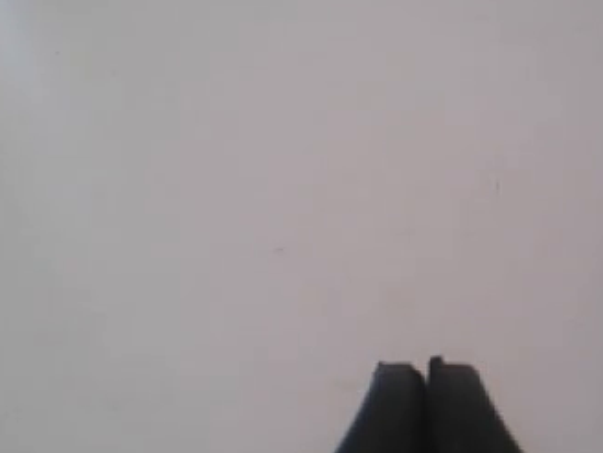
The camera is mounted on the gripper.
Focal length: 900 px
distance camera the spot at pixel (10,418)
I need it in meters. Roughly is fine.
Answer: Roughly 0.29 m.
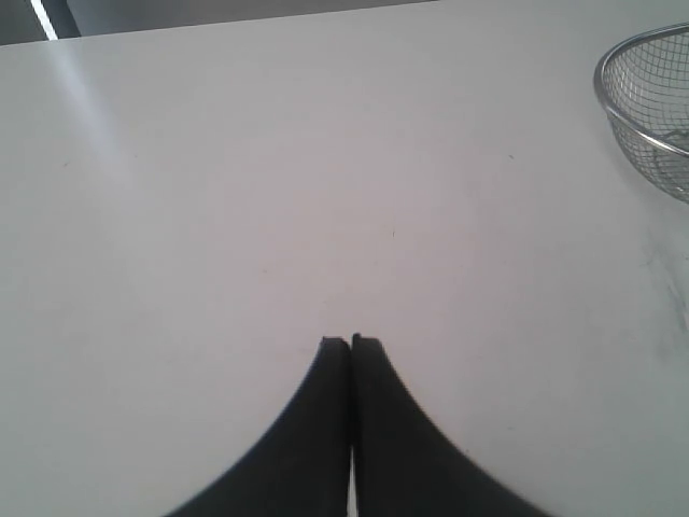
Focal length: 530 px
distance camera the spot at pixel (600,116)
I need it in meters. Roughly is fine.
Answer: Roughly 0.42 m.
